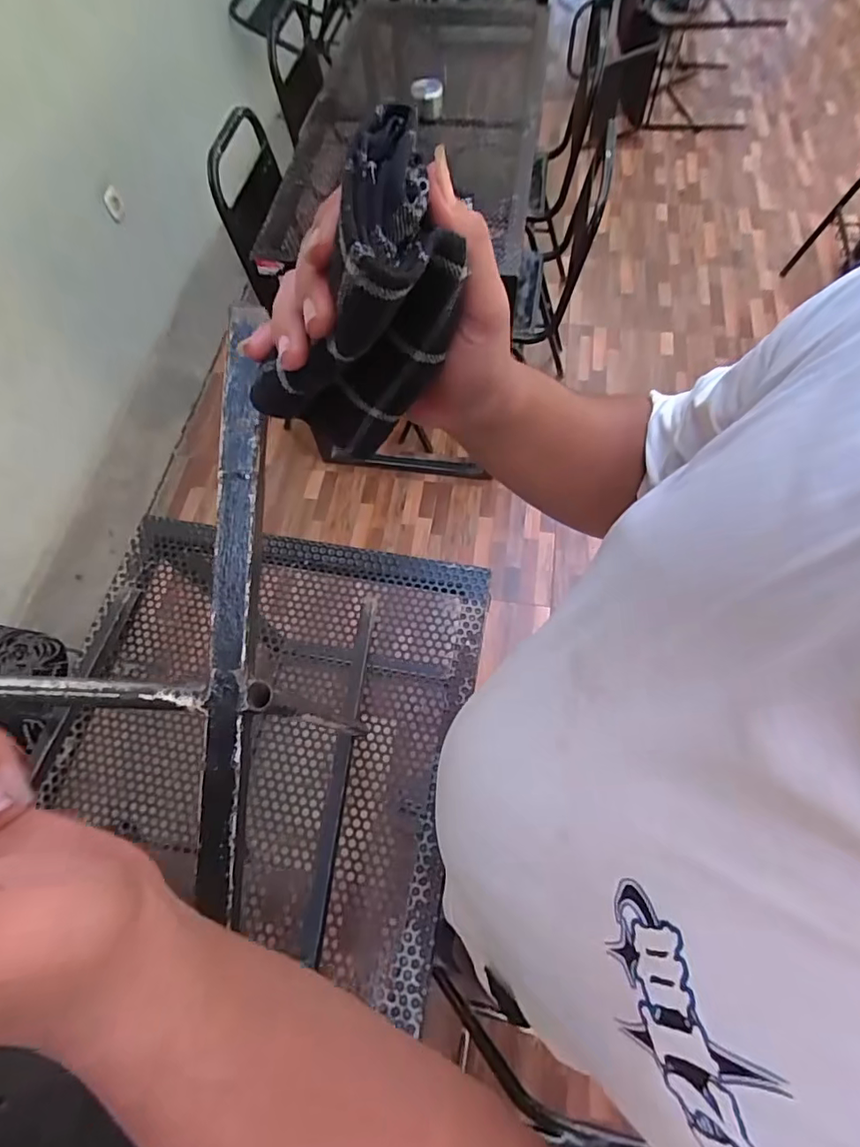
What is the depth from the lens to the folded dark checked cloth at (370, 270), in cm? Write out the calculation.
Opposite edges: (412, 107), (283, 419)
Actual size across the line of sight ≈ 15.0 cm
Size in pixels = √((412 - 283)² + (419 - 107)²) = 338 px
Focal length ≈ 530 px
Distance = focal length · actual size / size in pixels = 530 · 15.0 / 338 = 23.5 cm
